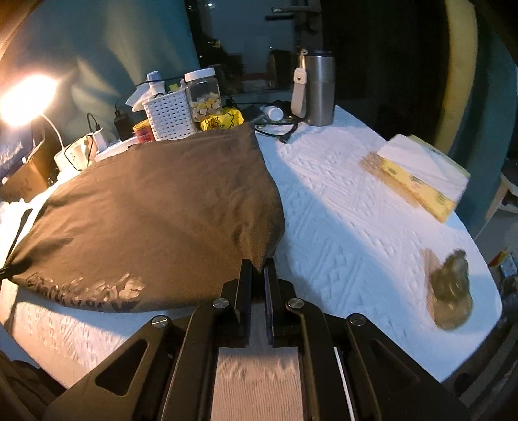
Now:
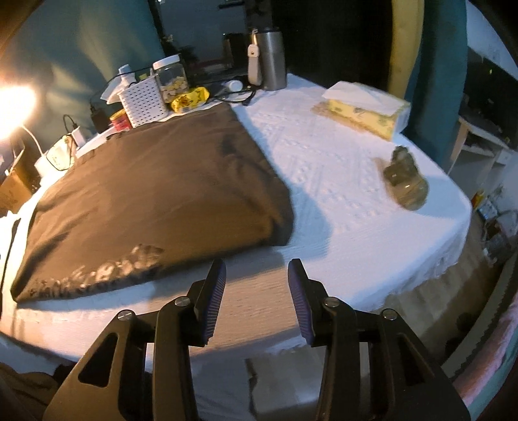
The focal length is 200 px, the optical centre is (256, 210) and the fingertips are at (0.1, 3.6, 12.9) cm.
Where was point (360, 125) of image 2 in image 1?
[414, 196]
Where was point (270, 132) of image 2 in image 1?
[308, 192]
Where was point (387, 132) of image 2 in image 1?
[442, 212]
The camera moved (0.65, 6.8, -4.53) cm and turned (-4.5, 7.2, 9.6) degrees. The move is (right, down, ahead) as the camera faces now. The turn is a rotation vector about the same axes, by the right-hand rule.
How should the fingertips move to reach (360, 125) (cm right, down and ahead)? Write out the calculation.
Match in image 1: (414, 196)
Lens distortion: too large to triangulate
Depth ≈ 26.3 cm
Right of the camera ≈ 16.3 cm
Down from the camera ≈ -13.3 cm
From the fingertips = (right, down, depth) − fingertips = (16.3, -13.3, 26.3) − (0.1, 3.6, 12.9) = (16.2, -16.9, 13.4) cm
Between the fingers? no
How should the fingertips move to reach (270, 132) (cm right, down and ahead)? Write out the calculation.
Match in image 1: (308, 192)
Lens distortion: too large to triangulate
Depth ≈ 28.1 cm
Right of the camera ≈ 2.0 cm
Down from the camera ≈ -11.5 cm
From the fingertips = (right, down, depth) − fingertips = (2.0, -11.5, 28.1) − (0.1, 3.6, 12.9) = (1.9, -15.1, 15.2) cm
Between the fingers? no
